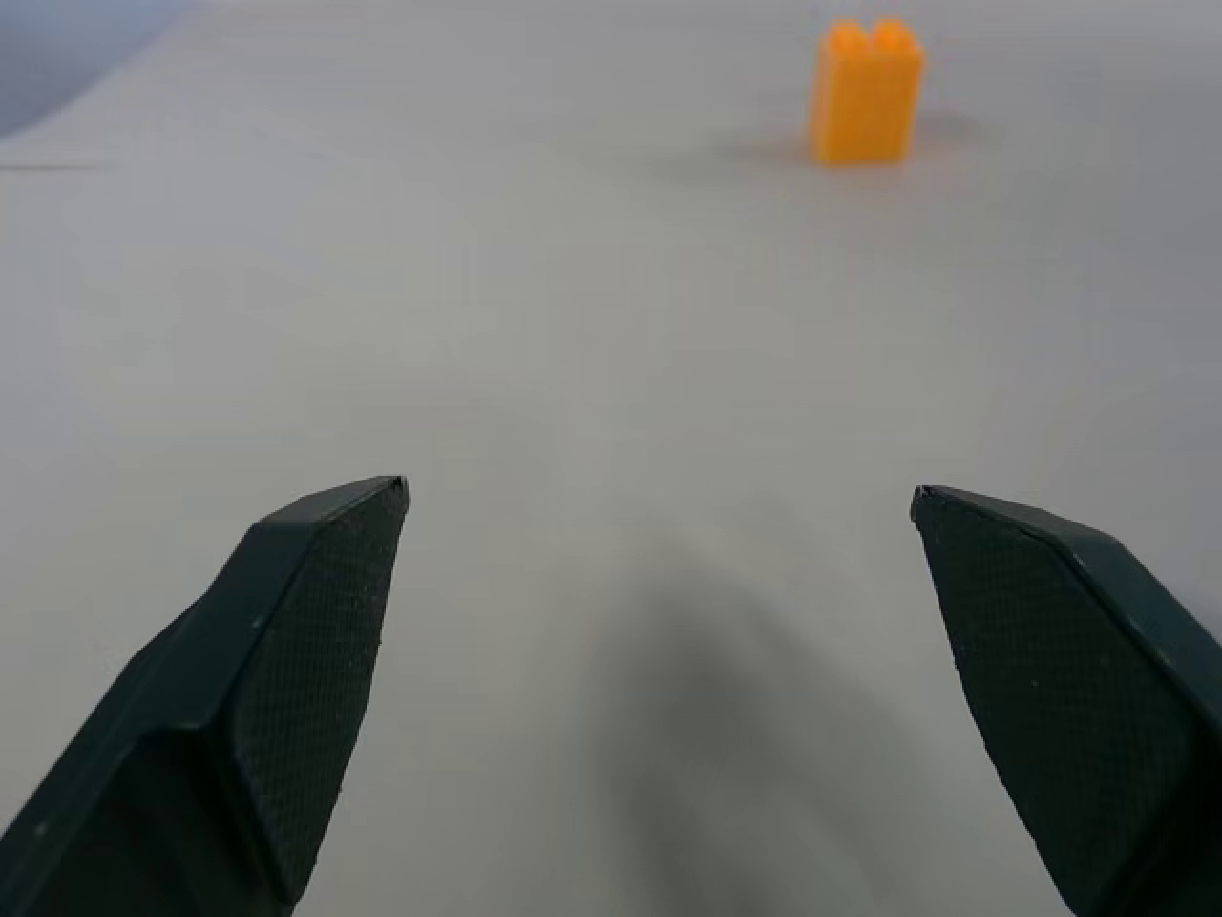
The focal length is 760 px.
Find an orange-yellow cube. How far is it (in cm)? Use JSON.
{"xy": [867, 92], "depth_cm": 26.1}
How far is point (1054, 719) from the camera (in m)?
0.07
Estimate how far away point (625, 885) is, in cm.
10.1
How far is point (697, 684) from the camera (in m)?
0.12
